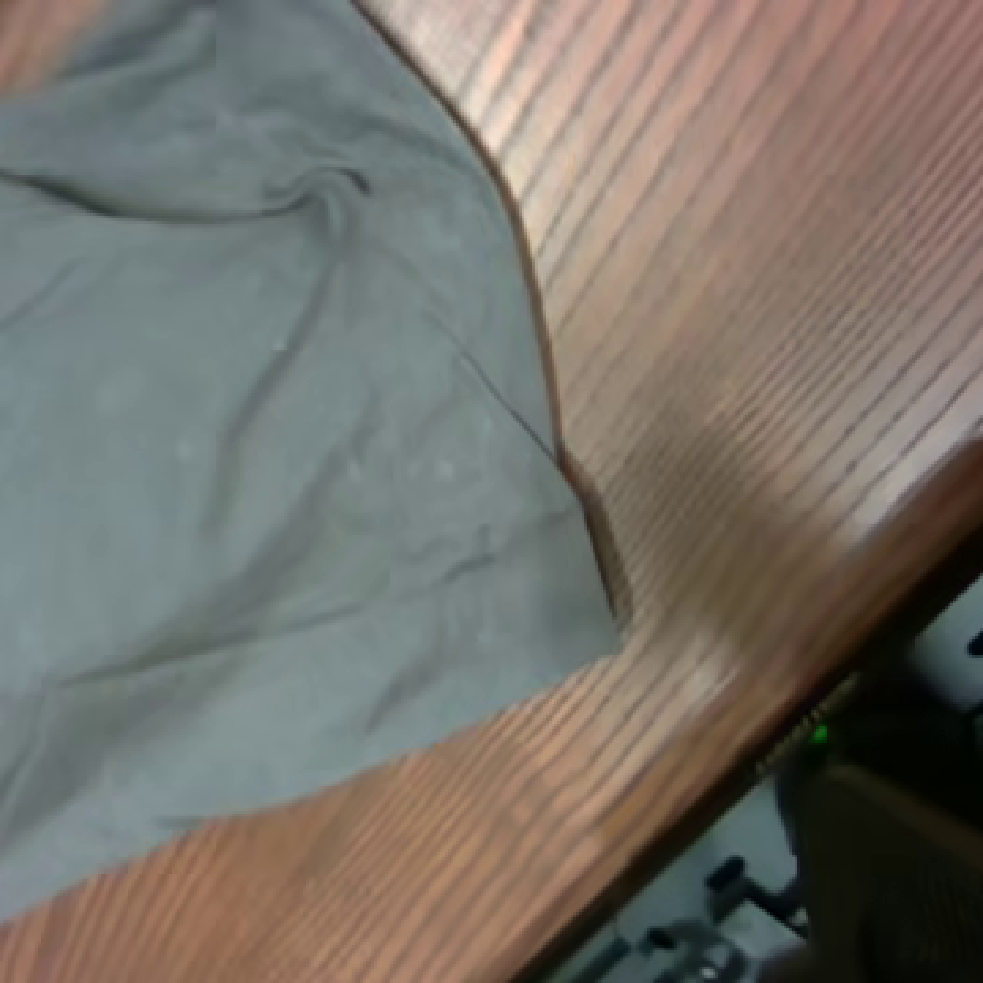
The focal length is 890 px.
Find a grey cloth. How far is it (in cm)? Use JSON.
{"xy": [42, 487], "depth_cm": 33.9}
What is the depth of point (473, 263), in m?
0.278
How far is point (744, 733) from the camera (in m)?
0.275
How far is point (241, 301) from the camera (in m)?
0.300
